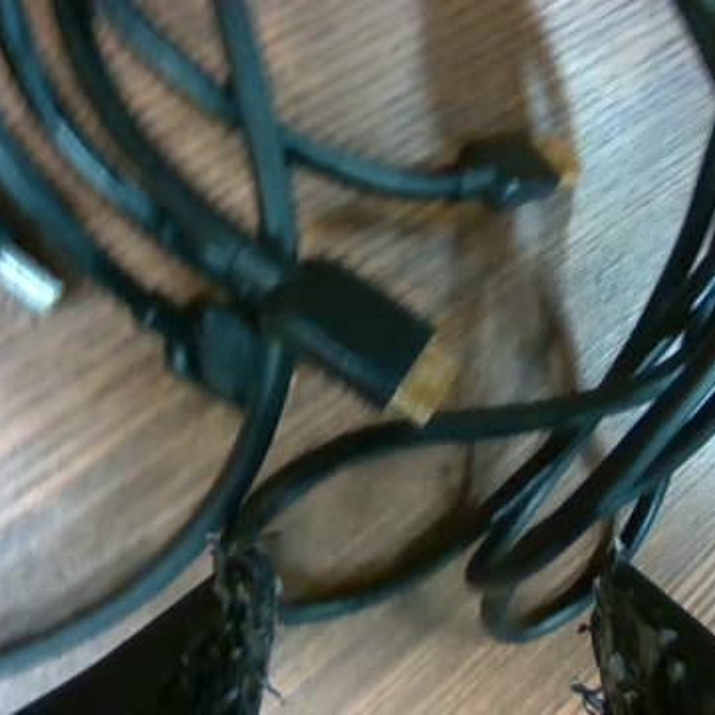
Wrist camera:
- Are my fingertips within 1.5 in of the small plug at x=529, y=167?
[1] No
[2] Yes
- [1]
